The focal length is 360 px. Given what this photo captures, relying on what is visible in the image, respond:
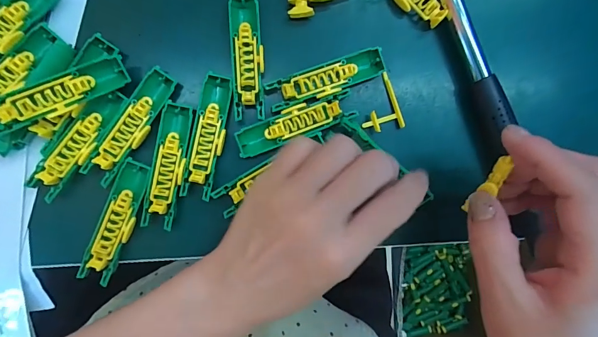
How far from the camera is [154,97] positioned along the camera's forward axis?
226mm

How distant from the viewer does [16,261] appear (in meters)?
0.226

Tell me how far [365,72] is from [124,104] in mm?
153

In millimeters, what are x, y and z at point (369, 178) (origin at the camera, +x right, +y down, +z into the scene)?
(35, 5, 178)

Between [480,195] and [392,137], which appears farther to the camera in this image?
[392,137]

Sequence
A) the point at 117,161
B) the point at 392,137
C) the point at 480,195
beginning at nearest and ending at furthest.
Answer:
the point at 480,195, the point at 117,161, the point at 392,137

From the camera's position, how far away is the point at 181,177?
22.2 centimetres

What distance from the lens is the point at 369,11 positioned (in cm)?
24.1

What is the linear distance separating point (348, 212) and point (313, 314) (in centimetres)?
18.3

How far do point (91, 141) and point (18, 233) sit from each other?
0.249 ft

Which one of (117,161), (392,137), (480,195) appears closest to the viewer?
(480,195)

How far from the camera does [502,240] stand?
7.08 inches

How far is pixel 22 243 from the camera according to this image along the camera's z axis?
226 mm

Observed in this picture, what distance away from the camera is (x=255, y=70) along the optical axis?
22.3cm

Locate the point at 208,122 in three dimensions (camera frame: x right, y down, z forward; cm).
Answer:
(-5.6, -2.8, 22.3)

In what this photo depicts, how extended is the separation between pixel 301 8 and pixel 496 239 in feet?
0.571

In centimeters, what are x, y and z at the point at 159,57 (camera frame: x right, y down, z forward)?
(-9.3, -7.4, 24.1)

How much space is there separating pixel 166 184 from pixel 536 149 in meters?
0.203

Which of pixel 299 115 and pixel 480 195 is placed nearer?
pixel 480 195

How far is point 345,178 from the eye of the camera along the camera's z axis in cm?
17.4

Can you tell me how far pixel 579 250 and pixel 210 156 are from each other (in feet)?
0.645

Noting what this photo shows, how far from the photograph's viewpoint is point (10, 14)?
8.14 inches
